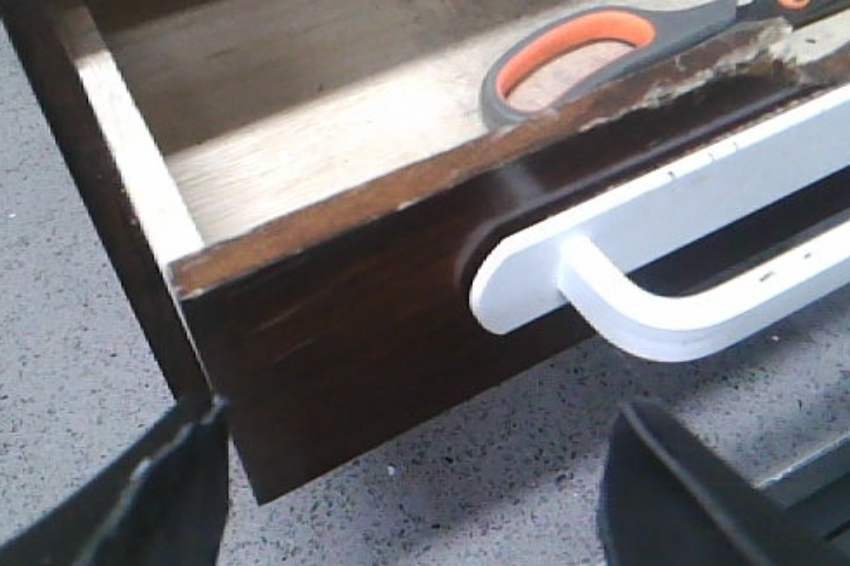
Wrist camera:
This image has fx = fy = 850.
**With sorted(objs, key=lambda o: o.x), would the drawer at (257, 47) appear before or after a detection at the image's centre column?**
before

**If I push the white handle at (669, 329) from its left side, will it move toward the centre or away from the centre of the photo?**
away from the centre

